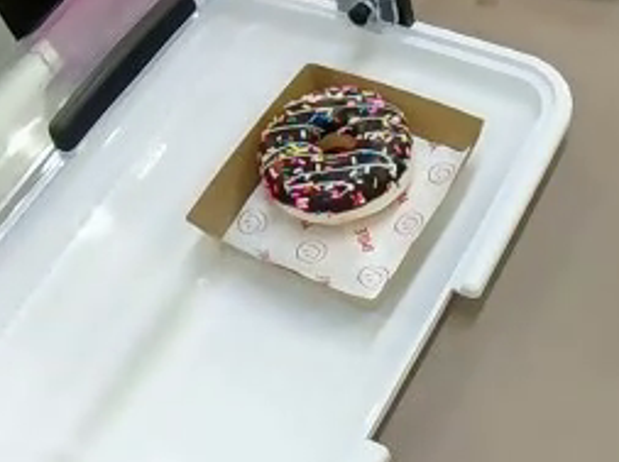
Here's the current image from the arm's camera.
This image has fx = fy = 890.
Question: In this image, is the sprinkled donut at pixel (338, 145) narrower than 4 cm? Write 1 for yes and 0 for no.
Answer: 0

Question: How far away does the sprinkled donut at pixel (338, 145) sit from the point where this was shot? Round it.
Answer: about 52 cm

